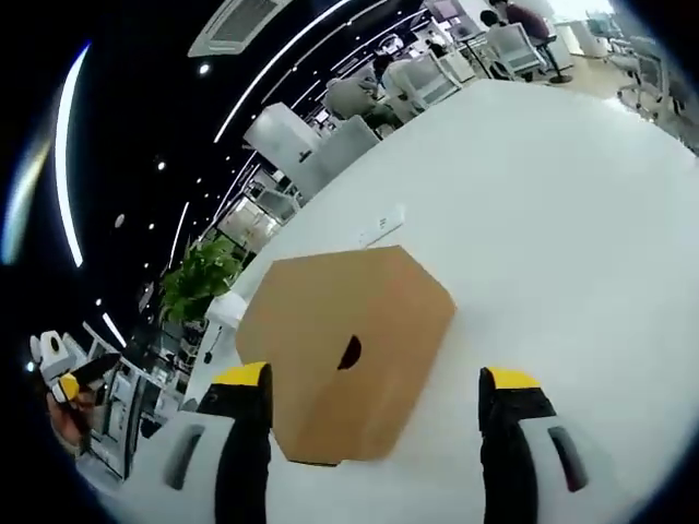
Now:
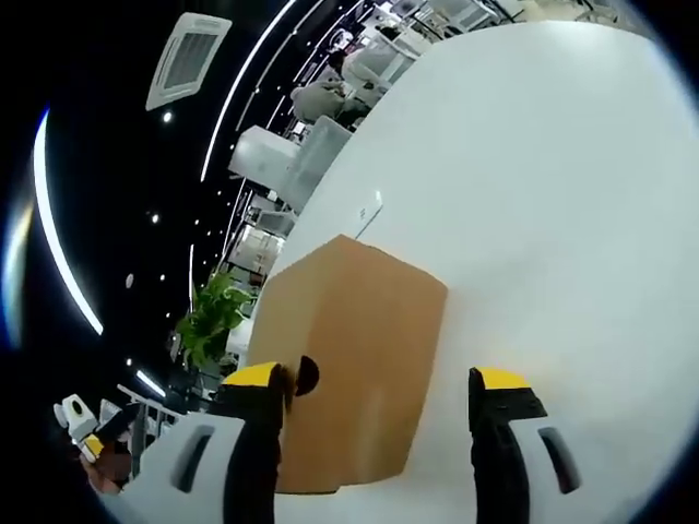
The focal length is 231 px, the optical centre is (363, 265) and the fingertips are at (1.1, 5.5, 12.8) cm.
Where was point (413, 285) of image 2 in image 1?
[434, 298]
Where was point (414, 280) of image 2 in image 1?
[437, 294]
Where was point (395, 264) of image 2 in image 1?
[426, 279]
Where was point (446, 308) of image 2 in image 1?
[451, 323]
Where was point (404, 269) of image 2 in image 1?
[433, 284]
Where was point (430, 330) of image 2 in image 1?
[438, 337]
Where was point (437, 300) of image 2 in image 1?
[447, 314]
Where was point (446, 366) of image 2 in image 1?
[444, 371]
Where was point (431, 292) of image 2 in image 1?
[445, 307]
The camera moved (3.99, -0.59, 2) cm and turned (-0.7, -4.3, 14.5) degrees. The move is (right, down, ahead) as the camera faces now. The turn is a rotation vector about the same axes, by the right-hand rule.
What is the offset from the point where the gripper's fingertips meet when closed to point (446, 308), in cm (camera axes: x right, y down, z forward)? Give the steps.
Same point in image 1: (451, 323)
Lens distortion: too large to triangulate
Depth by eye ~ 15.6 cm
Right of the camera ~ 5.9 cm
Down from the camera ~ 3.1 cm
Offset = (right, down, depth) - fingertips = (5.9, 3.1, 15.6) - (1.1, 5.5, 12.8) = (4.8, -2.4, 2.8) cm
If I closed now, would that point be between the fingertips? no
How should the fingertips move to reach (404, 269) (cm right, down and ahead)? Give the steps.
Same point in image 1: (433, 284)
Lens distortion: small
Corrected for the turn = (433, 284) rotated by (0.7, 4.3, -14.5) degrees = (454, 261)
Shift in x = 454 - 404 = 50 px
Pixels from centre = 454 - 363 = 91 px
Depth = (focal length * move right - pixels from centre * move ahead) / shift = (231 * 3.99 - 91 * 2) / 50 = (921.69 - 182) / 50 = 739.69 / 50 = 14.8 cm
Right of the camera = (x - centre x) * depth / focal length = (404 - 363) * 14.8 / 231 = 2.6 cm
Down from the camera = (y - centre y) * depth / focal length = (269 - 265) * 14.8 / 231 = 0.3 cm
Offset = (right, down, depth) - fingertips = (2.6, 0.3, 14.8) - (1.1, 5.5, 12.8) = (1.5, -5.2, 2.0) cm
If I closed now, would that point be between the fingertips? no
